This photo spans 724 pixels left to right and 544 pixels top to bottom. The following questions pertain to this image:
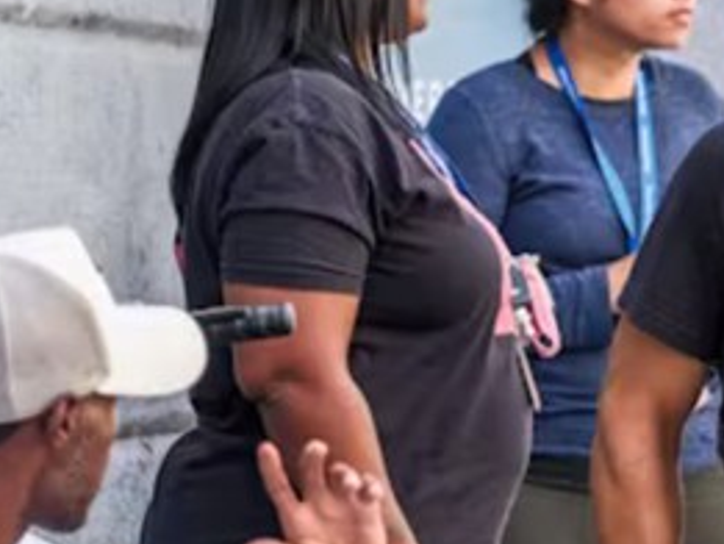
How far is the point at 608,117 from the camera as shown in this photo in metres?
12.7

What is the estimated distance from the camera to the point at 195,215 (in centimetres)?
919

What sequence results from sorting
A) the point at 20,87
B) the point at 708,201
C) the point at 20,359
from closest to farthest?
the point at 20,359 → the point at 708,201 → the point at 20,87

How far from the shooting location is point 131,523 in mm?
13300

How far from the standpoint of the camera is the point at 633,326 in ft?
28.4

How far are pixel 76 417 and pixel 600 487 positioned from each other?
209cm

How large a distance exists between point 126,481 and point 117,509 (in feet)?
0.37

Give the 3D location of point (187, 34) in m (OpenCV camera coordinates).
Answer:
(-0.33, -0.44, 13.63)

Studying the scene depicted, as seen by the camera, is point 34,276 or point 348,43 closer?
point 34,276

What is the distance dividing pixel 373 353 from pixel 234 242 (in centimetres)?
35

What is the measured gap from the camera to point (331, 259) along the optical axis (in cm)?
882

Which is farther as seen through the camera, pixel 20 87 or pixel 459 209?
pixel 20 87

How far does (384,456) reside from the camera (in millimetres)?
9214

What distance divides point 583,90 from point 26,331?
6.23 m

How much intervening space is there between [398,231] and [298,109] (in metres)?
0.24

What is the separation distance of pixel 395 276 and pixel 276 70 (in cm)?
30

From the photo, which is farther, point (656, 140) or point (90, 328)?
point (656, 140)

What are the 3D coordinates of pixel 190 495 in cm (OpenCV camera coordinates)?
(-22, 28, 919)

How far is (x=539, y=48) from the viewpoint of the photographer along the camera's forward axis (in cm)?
1275

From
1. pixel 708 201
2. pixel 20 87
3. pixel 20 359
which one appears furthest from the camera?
pixel 20 87

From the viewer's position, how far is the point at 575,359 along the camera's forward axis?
1223 centimetres

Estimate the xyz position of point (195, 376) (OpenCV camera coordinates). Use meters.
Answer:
(-0.16, 0.10, 6.86)

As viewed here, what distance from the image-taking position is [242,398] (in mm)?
9047
